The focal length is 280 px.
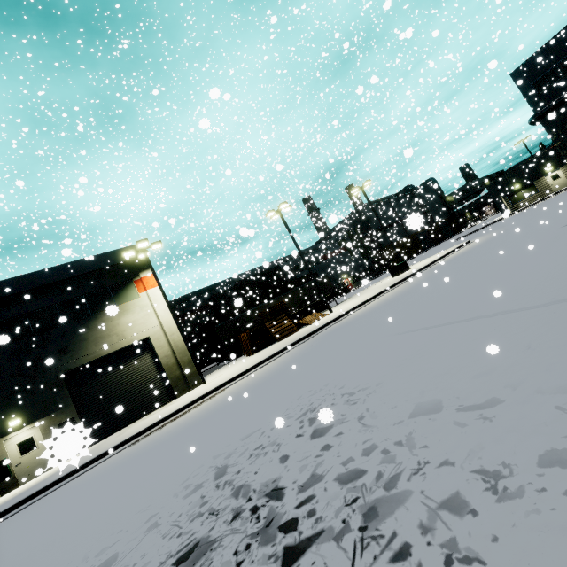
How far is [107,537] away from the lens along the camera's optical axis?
459 cm

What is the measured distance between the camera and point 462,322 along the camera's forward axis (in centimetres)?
614

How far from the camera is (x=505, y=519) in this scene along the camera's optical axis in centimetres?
192

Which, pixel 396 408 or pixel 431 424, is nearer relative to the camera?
pixel 431 424

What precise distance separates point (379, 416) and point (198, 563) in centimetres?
269

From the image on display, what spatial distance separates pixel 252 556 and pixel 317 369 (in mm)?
5897

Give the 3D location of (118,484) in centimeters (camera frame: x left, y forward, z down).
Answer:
(416, 714, 505)

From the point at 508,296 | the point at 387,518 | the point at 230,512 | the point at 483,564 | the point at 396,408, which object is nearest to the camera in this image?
the point at 483,564

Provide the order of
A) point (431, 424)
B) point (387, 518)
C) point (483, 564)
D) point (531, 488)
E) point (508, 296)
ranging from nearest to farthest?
point (483, 564) → point (531, 488) → point (387, 518) → point (431, 424) → point (508, 296)

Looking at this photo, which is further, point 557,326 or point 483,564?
point 557,326

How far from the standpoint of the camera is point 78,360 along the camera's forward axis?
56.4 feet

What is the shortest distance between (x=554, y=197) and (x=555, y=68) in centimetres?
1404

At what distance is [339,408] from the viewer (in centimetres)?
496

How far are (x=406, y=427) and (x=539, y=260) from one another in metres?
7.82

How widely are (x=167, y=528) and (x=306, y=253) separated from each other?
5079 cm

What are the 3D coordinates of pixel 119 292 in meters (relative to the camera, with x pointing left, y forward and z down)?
(11.19, 19.30, 0.63)

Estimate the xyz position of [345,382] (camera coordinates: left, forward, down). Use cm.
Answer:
(-135, 613, 214)

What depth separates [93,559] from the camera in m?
4.11

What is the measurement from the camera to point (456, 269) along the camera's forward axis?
1431cm

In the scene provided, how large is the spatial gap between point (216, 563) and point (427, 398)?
310cm

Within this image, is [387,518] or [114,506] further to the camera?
[114,506]

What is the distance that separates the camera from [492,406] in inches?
121

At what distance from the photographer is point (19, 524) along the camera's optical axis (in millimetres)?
8086
